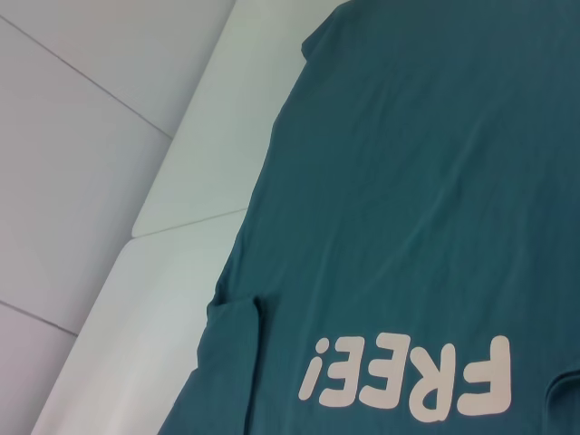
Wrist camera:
Which object, pixel (104, 267) or the shirt @ (408, 181), has more distance to the camera?
Answer: pixel (104, 267)
Which is nearer to us in this shot, pixel (282, 160) or pixel (427, 50)?
Answer: pixel (427, 50)
Find the difference in distance from the camera, pixel (476, 173) versus pixel (546, 322). (Unit: meters) Number only.
Answer: 0.100
How far from the camera would you say pixel (349, 203) is (meters)? Number only.
Answer: 0.516
what depth is pixel (105, 198) at
(Unit: meters) Number only.
Answer: 0.914
Kindly provide the distance between the shirt @ (408, 181) and pixel (546, 322). (Unit: meters) Number only.
Answer: 0.183
